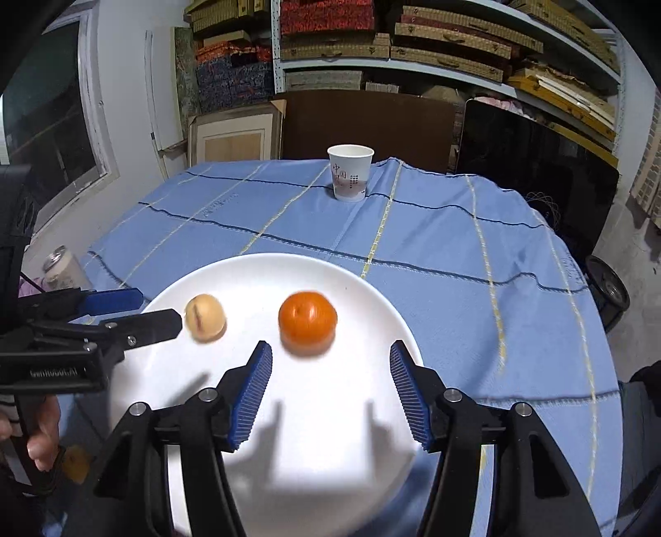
> Can you tell how far the paper cup at 350,171 is from the camera in cm? Tell me briefly.
36.7 cm from the camera.
> How far into the scene is the yellow purple-streaked melon at 205,317, counting from the camera in cm? Tell me briefly.
The depth is 19.6 cm.
> Order pixel 204,355 and pixel 398,358 by distance to the camera: which is closest? Tell me briefly.
Pixel 398,358, by the look of it.
